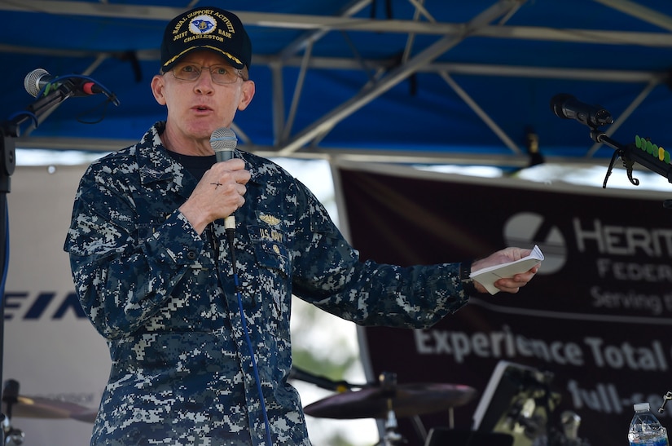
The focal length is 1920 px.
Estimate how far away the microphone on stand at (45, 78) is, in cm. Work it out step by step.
Edges: (25, 89), (101, 85)
Actual size ≈ 21.4 cm
Size in the image = √((101 - 25)² + (89 - 85)²) = 76 px
Distance = focal length × actual size / size in the image = 1920 × 21.4 / 76 = 540.6 cm
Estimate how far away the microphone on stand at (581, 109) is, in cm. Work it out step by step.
Edges: (550, 101), (613, 122)
Actual size ≈ 17.4 cm
Size in the image = √((613 - 550)² + (122 - 101)²) = 66 px
Distance = focal length × actual size / size in the image = 1920 × 17.4 / 66 = 506.2 cm
